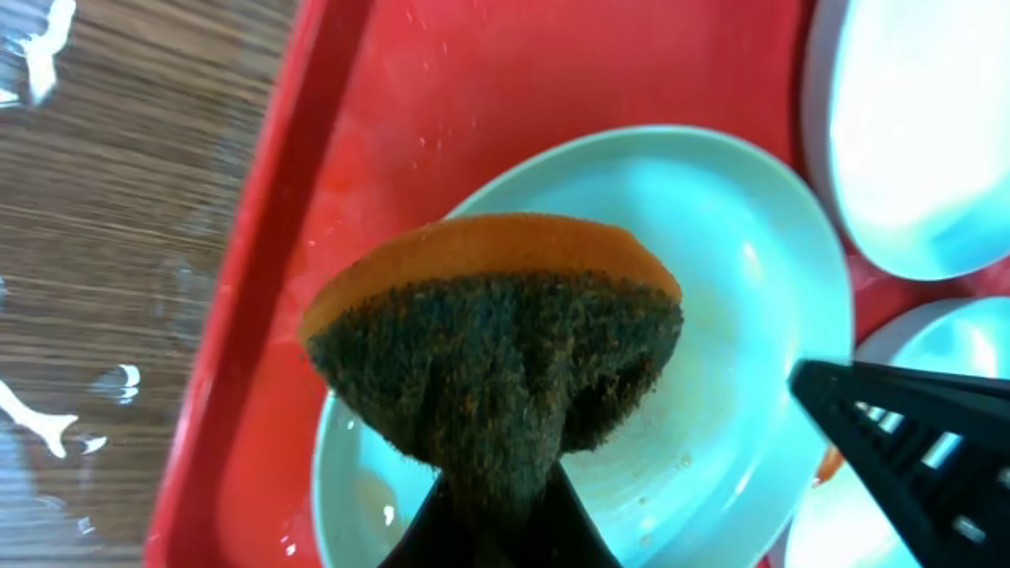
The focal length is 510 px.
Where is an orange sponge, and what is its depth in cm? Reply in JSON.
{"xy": [497, 341], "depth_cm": 6.5}
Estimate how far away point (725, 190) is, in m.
0.160
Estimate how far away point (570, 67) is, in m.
0.137
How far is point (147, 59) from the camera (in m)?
0.105
